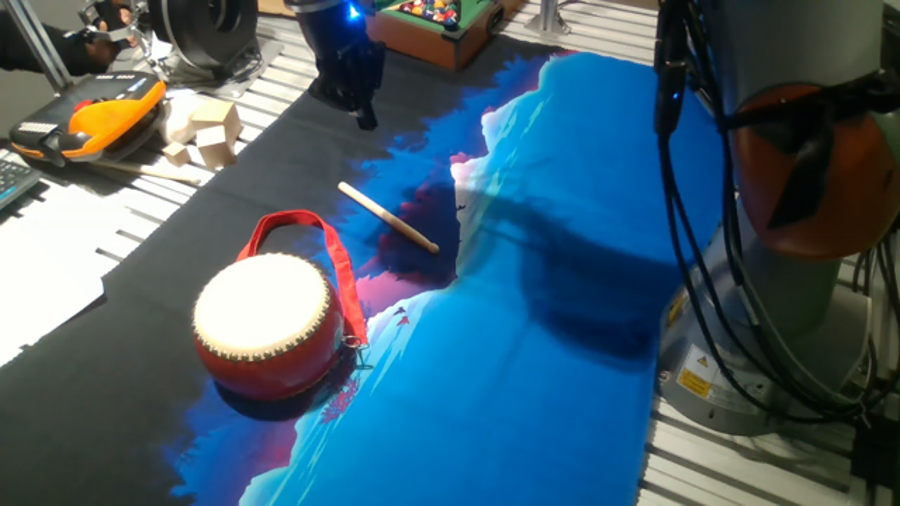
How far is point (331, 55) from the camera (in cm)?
73.7
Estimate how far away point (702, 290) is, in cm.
69.6
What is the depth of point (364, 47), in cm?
77.7
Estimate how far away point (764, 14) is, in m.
0.456
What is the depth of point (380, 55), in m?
0.802
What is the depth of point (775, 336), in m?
0.648
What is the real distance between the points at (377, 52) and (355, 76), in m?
0.054
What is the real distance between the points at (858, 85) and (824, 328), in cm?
28.8
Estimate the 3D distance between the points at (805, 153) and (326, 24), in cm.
49.0
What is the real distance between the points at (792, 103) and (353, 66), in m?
0.477
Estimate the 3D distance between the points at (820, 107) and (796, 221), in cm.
8.6
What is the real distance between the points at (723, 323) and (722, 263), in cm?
6.3
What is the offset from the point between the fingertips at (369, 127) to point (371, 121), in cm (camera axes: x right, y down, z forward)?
0.4, -0.6, -0.5
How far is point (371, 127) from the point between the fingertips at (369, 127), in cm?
1.3
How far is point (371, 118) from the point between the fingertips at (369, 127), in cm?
1.4
